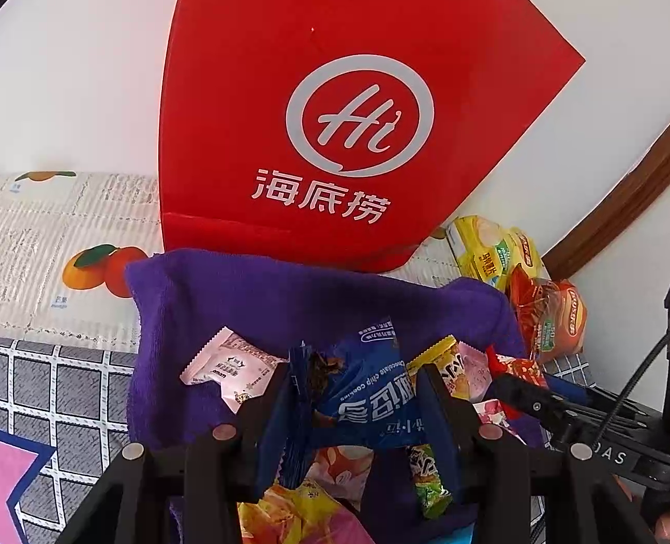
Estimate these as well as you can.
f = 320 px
In terms of depth, which comes first from the camera: the spot at pixel (499, 447) or the spot at pixel (326, 55)?
=> spot at pixel (499, 447)
hey which is further back, the spot at pixel (453, 114) or the spot at pixel (406, 272)
=> spot at pixel (406, 272)
What's the distance to the spot at pixel (583, 327) from the camera position, in cm? Round it.
=> 35
Estimate how far from the lens the spot at pixel (121, 446) is. Measure in cm. Round it.
=> 15
What is the depth value of the spot at pixel (199, 69), in cm? Round it.
=> 13
